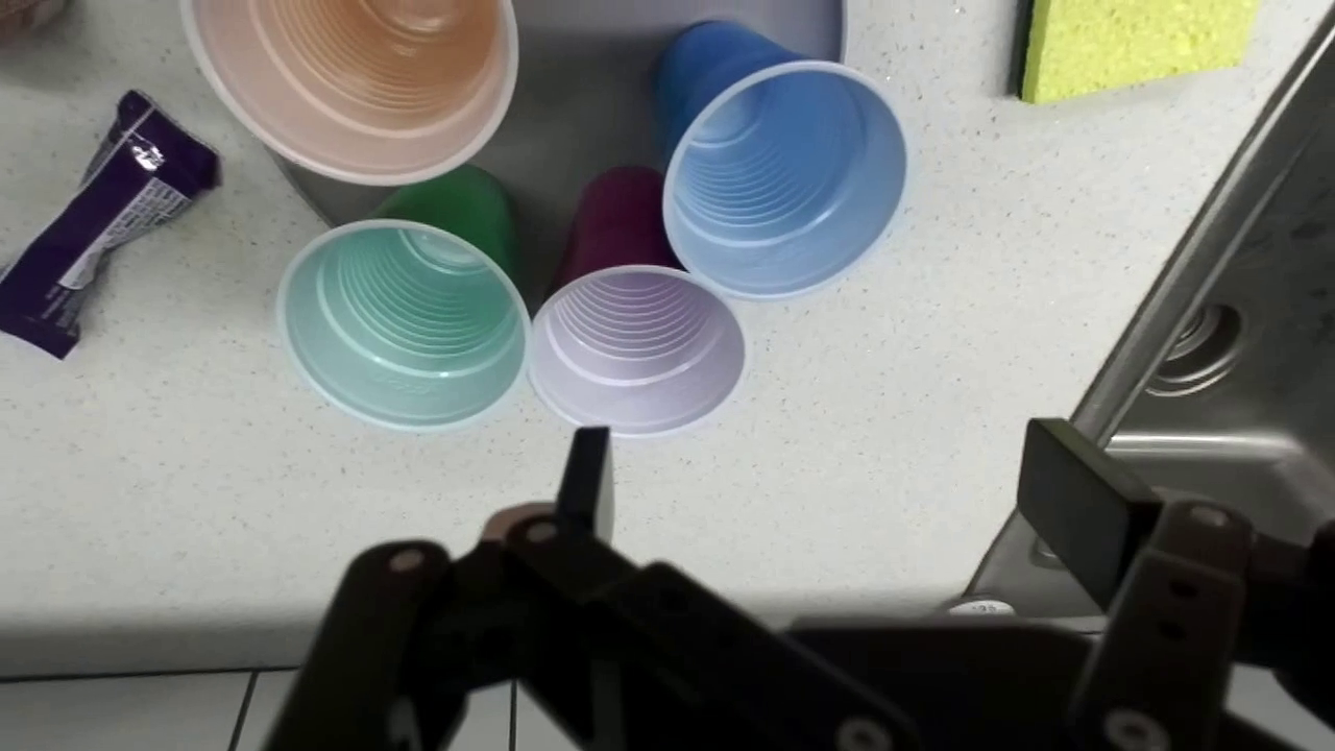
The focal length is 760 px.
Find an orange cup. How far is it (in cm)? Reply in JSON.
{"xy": [363, 81], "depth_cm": 28.6}
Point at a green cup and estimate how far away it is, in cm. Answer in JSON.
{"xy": [401, 304], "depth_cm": 35.5}
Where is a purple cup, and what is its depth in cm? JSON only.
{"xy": [637, 356], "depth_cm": 35.7}
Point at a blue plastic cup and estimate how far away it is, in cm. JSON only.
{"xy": [776, 121], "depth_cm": 35.7}
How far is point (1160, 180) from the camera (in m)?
0.43
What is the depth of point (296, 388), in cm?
44.7
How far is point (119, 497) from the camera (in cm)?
48.0
